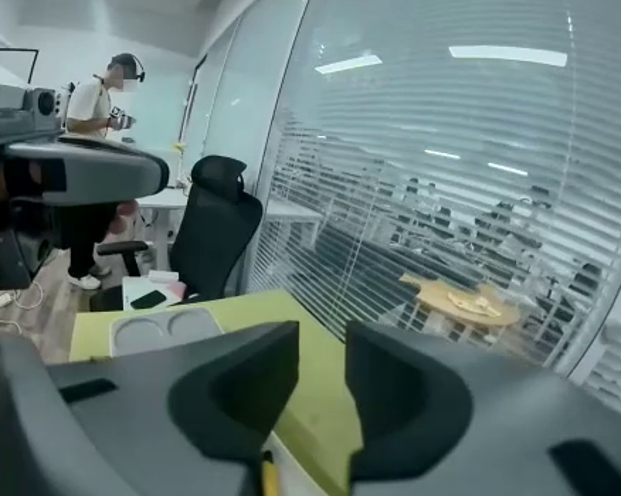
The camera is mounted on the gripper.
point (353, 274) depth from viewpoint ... 55.2cm
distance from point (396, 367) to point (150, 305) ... 99.7cm
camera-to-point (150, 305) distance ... 77.1cm
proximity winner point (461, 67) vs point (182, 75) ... Point (461, 67)
